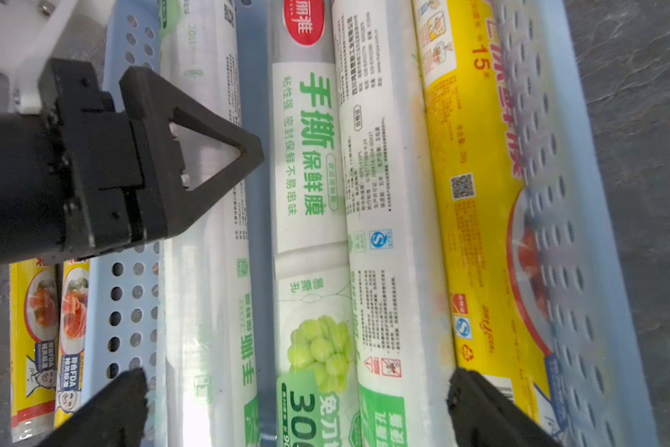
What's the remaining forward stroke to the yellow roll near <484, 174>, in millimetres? 79 mm
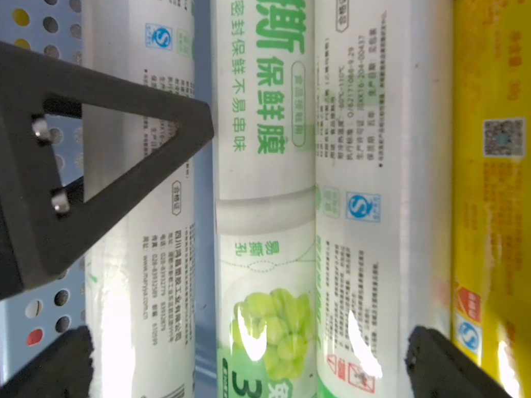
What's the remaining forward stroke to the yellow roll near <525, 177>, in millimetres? 23 mm
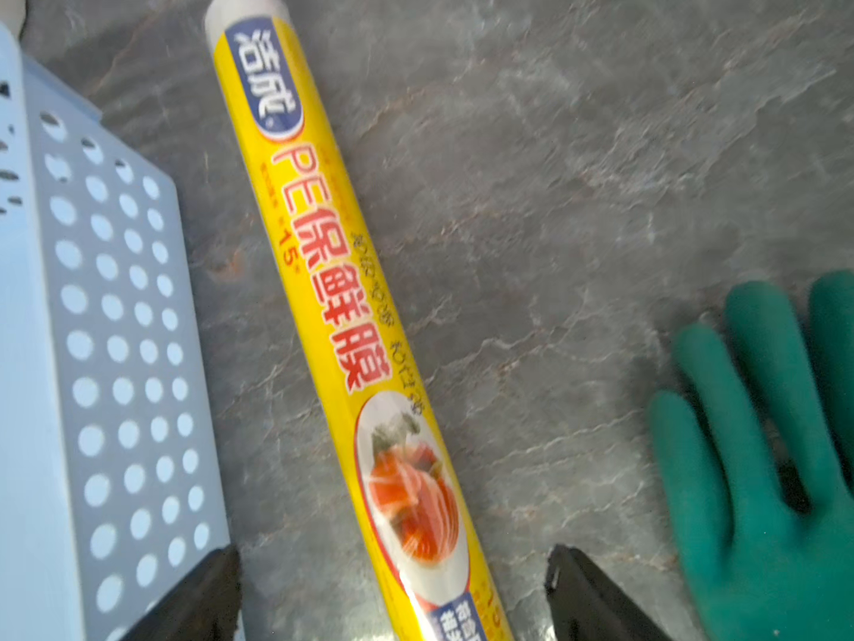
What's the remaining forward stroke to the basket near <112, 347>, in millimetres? 64 mm
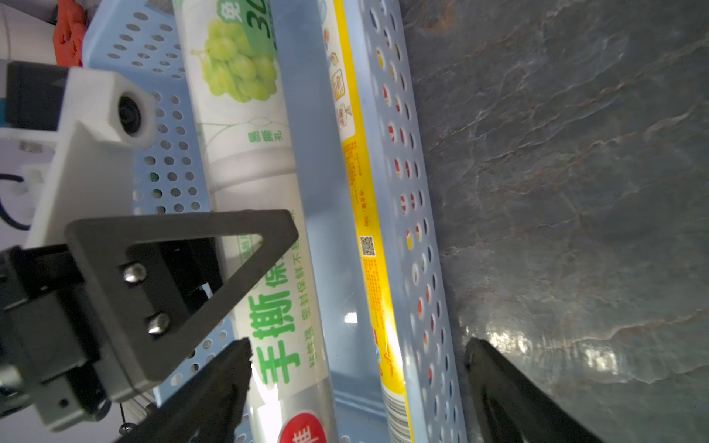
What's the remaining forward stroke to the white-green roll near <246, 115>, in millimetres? 64 mm
